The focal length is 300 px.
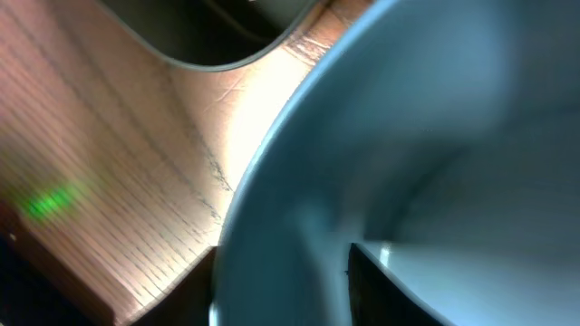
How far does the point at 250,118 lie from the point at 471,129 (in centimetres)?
7.2

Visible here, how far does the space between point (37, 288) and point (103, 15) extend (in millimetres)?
163

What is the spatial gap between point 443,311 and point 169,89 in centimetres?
13.2

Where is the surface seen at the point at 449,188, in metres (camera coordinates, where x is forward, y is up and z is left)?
(0.091, -0.009, -0.051)

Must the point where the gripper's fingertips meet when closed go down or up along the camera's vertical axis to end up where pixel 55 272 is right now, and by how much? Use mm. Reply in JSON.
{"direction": "down", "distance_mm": 31}

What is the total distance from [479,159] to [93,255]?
0.186 metres

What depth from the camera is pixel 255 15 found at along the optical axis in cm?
9.7

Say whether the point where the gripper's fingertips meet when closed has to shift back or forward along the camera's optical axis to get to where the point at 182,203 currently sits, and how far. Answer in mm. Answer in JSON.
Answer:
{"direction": "forward", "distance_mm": 37}

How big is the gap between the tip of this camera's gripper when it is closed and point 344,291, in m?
0.022

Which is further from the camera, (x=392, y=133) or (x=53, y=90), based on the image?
(x=53, y=90)

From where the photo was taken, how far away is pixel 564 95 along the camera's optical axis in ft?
0.248

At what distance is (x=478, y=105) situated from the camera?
80 millimetres

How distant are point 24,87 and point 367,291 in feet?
0.558

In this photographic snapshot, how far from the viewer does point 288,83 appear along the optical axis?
10.3 cm

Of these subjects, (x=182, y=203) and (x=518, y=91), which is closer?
(x=518, y=91)

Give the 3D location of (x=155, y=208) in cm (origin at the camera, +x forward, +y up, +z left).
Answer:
(13.7, -2.2, 6.2)

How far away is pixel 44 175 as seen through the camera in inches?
5.92

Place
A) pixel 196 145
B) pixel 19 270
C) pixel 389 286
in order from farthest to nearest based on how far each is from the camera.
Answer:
pixel 19 270, pixel 196 145, pixel 389 286

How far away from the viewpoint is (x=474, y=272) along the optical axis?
0.315 feet

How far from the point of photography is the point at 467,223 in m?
0.093

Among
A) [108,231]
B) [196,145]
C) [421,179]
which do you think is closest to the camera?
[421,179]

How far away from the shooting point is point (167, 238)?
141mm

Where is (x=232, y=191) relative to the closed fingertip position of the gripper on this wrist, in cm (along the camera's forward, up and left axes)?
(2.8, 2.2, 2.3)

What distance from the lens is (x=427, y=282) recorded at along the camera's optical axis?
101mm

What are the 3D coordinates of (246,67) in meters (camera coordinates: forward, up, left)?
(0.106, 0.034, 0.014)

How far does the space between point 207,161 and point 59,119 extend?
7.8cm
